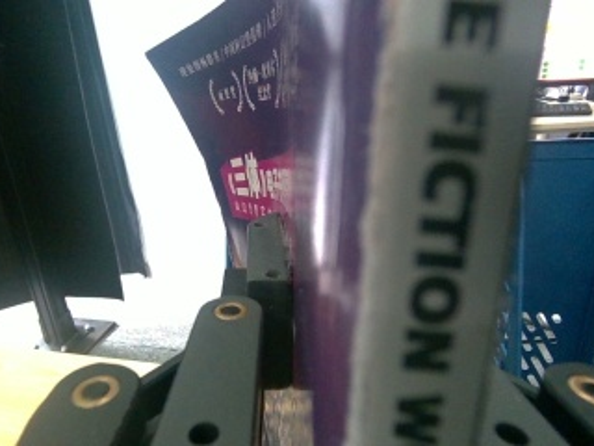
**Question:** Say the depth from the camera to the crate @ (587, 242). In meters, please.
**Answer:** 0.311m

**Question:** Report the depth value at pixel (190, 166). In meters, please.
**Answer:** 1.811m

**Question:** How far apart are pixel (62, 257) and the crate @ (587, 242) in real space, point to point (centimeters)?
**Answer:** 158.8cm

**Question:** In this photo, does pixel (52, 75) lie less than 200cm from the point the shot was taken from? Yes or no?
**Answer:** yes

